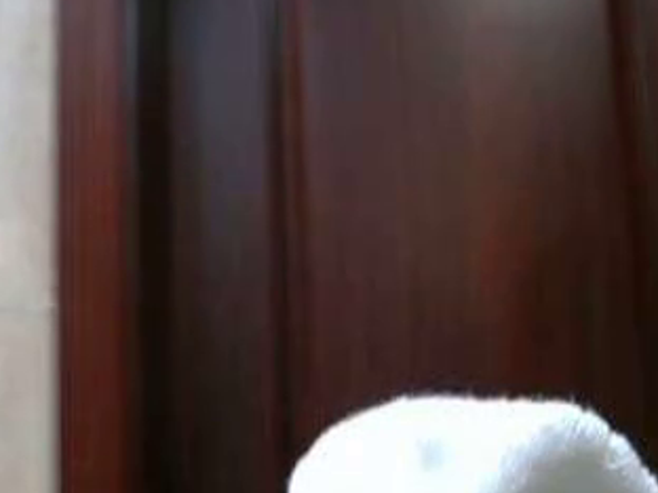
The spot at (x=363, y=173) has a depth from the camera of 781 millimeters.
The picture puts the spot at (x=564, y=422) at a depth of 212 millimeters.
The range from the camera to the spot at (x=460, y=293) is 743 millimeters.
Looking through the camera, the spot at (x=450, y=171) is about 770 millimeters away.
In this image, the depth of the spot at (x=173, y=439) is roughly 711 millimeters.
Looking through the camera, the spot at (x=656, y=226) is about 728 millimeters away.
